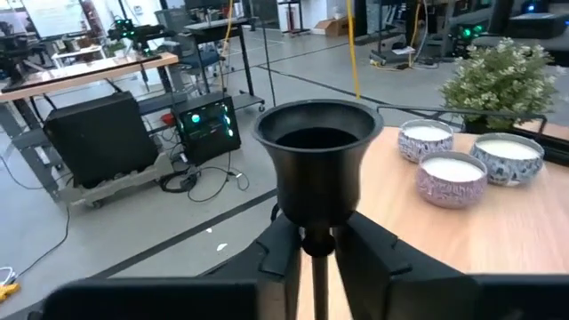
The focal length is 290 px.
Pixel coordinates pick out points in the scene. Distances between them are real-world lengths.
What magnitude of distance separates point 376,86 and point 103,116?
9.680 feet

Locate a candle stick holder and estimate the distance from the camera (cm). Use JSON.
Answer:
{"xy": [314, 156], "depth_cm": 7.2}

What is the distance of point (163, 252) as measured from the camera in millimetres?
1677

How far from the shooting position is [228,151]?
266.4cm

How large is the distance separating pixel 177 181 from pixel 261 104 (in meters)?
1.478

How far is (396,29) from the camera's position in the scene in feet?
15.573

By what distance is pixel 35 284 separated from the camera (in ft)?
5.177

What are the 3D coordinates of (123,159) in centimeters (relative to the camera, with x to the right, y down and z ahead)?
(-124.2, -2.7, 217.3)

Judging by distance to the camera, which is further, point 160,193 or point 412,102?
point 412,102

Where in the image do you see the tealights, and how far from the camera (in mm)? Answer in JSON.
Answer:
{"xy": [454, 176], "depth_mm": 270}

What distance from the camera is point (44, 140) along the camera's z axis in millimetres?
2071

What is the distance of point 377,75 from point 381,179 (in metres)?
4.028

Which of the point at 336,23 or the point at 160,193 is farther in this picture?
the point at 336,23

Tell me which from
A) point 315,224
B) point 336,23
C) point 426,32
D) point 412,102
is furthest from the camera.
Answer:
point 336,23

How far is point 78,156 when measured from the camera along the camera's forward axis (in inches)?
79.81

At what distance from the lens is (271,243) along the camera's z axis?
0.239 ft

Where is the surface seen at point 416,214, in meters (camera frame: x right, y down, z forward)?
(0.125, 0.050, 0.276)

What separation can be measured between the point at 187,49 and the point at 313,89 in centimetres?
155.5

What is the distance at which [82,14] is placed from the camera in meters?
2.949
